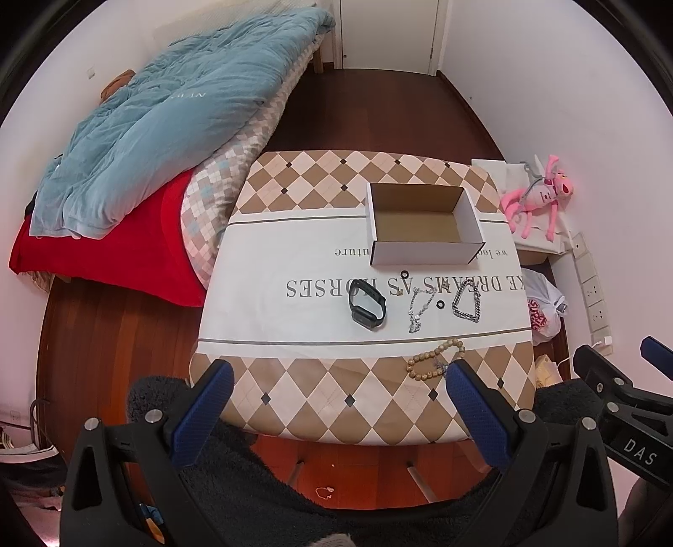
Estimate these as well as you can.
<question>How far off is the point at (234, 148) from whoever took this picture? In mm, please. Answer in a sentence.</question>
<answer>The point at (234, 148) has a depth from the camera of 546 mm.</answer>
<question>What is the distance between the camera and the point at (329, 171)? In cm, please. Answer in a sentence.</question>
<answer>The distance between the lens and the point at (329, 171) is 51.0 cm.</answer>
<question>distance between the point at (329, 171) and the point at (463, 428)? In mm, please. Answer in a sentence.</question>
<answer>The vector from the point at (329, 171) to the point at (463, 428) has a length of 536 mm.</answer>
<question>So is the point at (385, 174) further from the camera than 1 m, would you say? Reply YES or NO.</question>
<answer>NO</answer>
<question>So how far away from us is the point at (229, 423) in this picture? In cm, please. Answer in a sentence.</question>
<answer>The distance from the camera to the point at (229, 423) is 32.2 cm.</answer>
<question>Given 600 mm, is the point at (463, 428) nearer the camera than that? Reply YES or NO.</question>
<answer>YES</answer>
